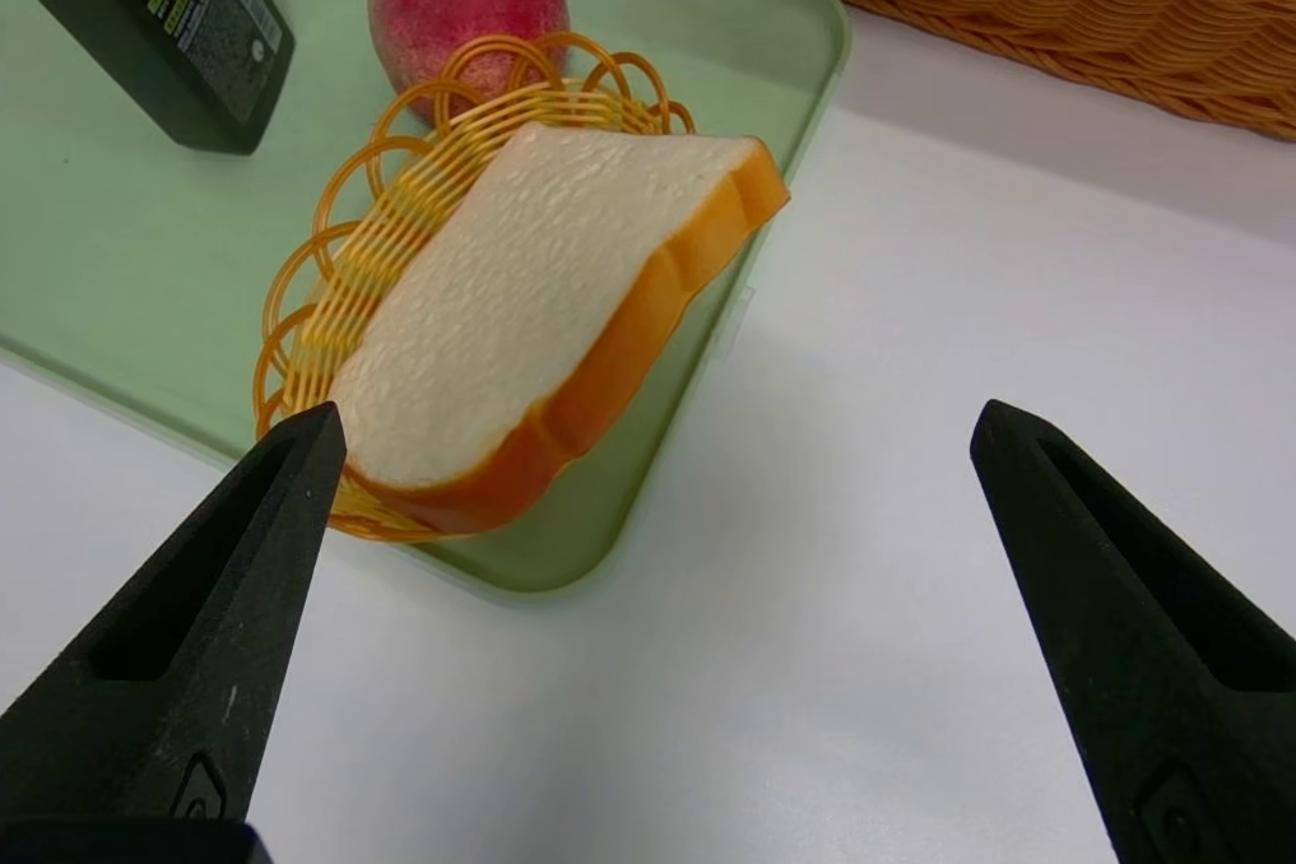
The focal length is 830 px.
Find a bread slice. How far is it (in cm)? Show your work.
Location: (523, 323)
Edges: (387, 502), (673, 135)
Apparent span = sqrt((673 - 387)^2 + (502 - 135)^2) = 465 px
True span ≈ 13.0 cm
Distance from the camera = focal length * true span / apparent span = 830 * 13.0 / 465 = 23.2 cm
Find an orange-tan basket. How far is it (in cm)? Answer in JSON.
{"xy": [1266, 65], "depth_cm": 26.1}
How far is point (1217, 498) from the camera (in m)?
0.267
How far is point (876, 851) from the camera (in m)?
0.251
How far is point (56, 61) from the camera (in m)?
0.367
